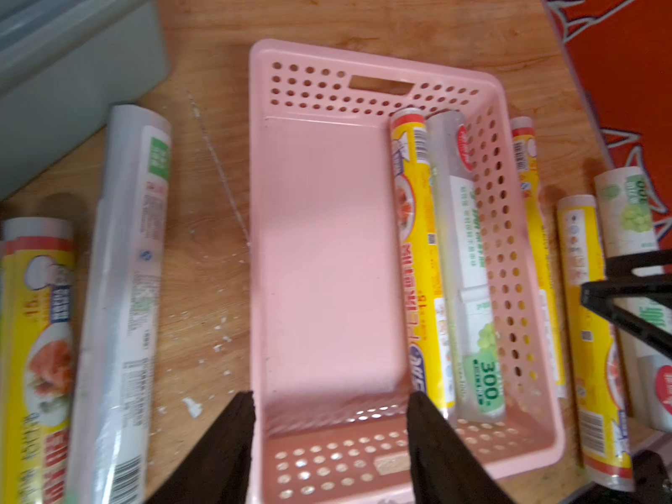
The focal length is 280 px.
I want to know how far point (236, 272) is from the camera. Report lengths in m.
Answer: Maybe 0.28 m.
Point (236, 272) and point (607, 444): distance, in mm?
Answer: Just about 437 mm.
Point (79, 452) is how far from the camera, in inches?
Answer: Looks like 8 in.
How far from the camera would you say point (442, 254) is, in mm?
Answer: Depth: 296 mm.
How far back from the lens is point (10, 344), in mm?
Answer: Somewhere near 191 mm.
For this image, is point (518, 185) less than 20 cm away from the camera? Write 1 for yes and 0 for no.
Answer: 0
